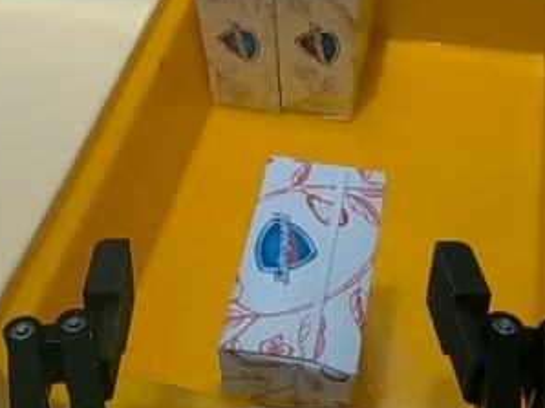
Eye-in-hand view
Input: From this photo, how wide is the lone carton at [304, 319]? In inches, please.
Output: Approx. 1.3 inches
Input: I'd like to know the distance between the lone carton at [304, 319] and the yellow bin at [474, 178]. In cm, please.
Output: Approx. 16.7 centimetres
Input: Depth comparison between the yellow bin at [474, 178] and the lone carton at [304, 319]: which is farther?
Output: The yellow bin
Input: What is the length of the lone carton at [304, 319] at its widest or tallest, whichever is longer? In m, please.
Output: Approx. 0.064 metres
